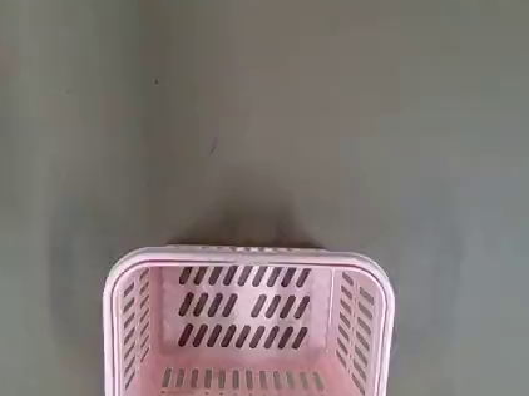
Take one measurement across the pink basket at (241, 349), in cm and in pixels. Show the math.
Actual span ≈ 27.6 cm
Edge pixels: (104, 345), (389, 351)
Apparent span = √((389 − 104)² + (351 − 345)²) = 285 px
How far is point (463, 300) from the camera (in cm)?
61.6
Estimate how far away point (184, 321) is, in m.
0.62
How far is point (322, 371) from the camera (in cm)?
60.5
